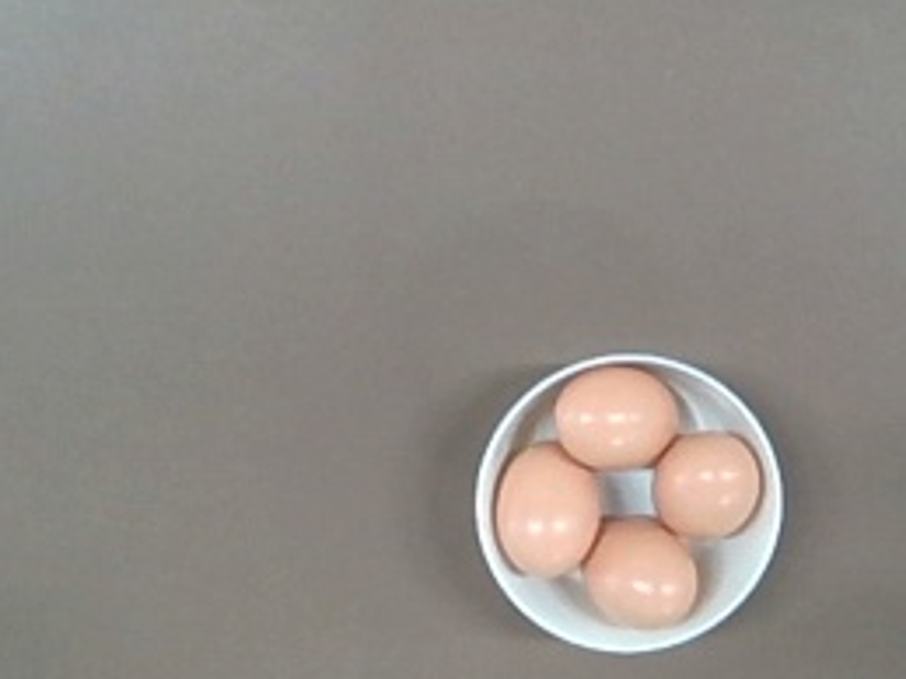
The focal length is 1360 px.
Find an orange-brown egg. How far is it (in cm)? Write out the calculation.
Position in the image: (641, 575)
Edges: (585, 574), (697, 574)
Span in the image = 697 - 585 = 112 px
Actual span ≈ 4.4 cm
Depth = focal length · actual span / span in the image = 1360 · 4.4 / 112 = 53.4 cm
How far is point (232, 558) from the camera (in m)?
0.582
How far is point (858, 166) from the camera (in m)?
0.557
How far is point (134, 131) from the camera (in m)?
0.554
